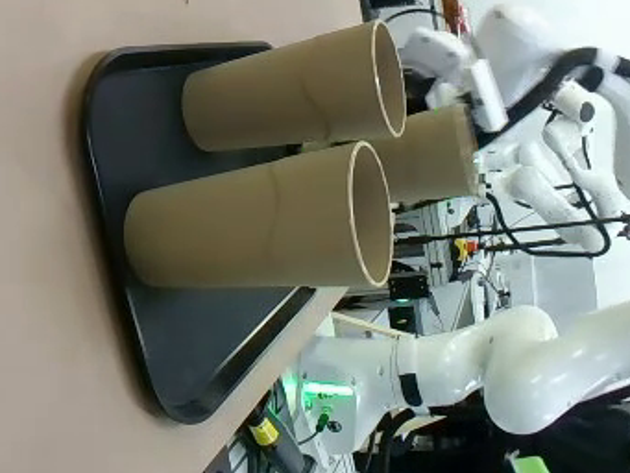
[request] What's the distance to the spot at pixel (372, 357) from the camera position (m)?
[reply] 0.937 m
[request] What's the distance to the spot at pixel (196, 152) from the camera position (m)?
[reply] 0.522 m
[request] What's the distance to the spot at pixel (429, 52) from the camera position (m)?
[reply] 0.692 m
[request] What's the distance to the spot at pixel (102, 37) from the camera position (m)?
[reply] 0.414 m
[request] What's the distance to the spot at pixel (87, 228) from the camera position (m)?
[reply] 0.392 m
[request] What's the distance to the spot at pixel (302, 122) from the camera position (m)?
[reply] 0.478 m
